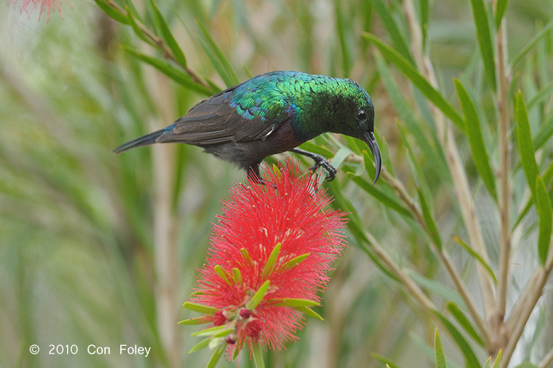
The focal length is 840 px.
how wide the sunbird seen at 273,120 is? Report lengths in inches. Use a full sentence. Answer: The sunbird seen at 273,120 measures 1.8 inches across.
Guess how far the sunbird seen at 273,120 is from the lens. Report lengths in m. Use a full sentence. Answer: In this image, the depth of the sunbird seen at 273,120 is roughly 0.369 meters.
